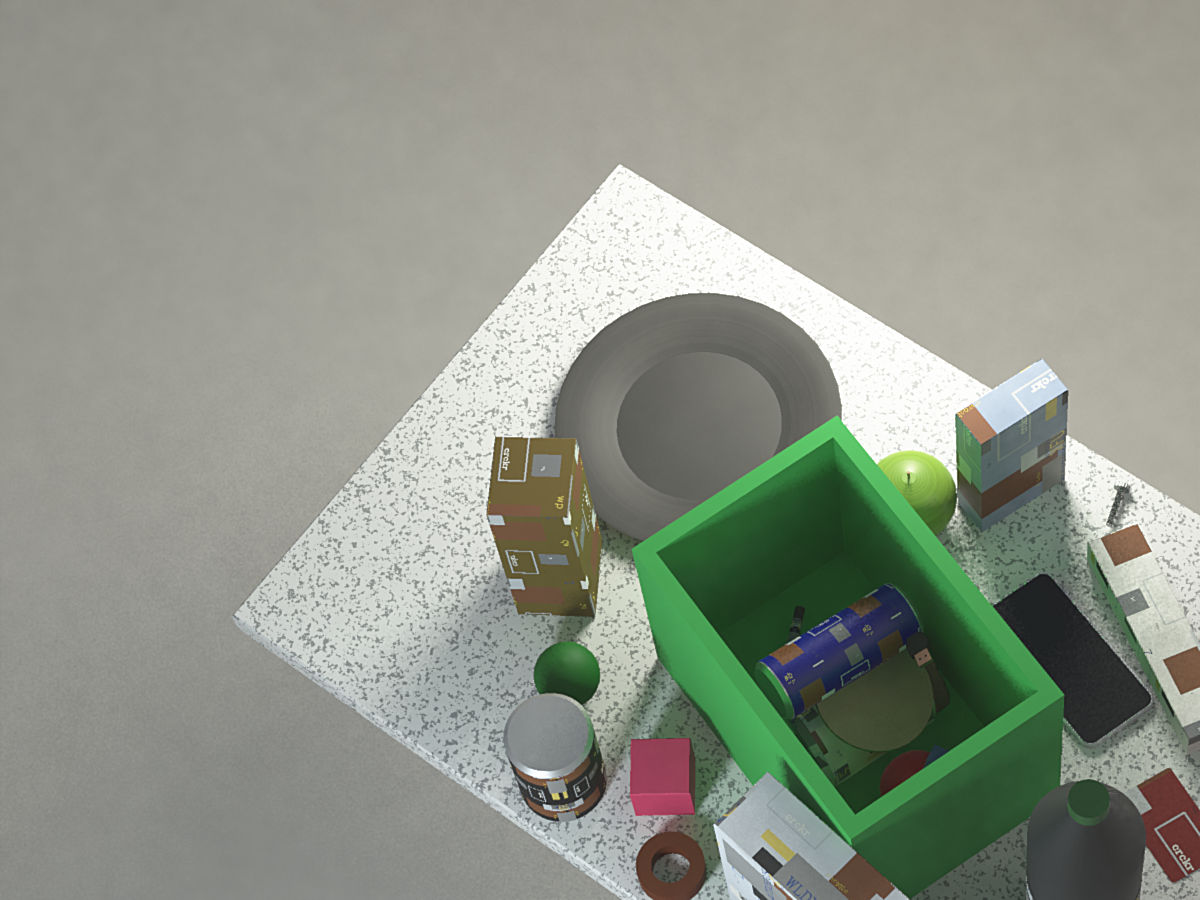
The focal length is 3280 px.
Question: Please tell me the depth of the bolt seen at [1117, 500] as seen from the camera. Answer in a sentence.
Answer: The camera sees the bolt seen at [1117, 500] at a depth of 2.81 meters.

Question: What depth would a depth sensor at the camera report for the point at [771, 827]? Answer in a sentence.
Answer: The distance between the lens and the point at [771, 827] is 2.50 meters.

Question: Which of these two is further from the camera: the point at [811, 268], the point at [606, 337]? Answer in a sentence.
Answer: Between the point at [606, 337] and the point at [811, 268], the one that lies farther from the camera is the point at [811, 268].

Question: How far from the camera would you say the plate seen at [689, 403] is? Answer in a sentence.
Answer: The z-distance from the camera to the plate seen at [689, 403] is 2.90 meters.

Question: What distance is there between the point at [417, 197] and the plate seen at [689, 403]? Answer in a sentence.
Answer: The straight-line distance between the point at [417, 197] and the plate seen at [689, 403] is 1.12 meters.

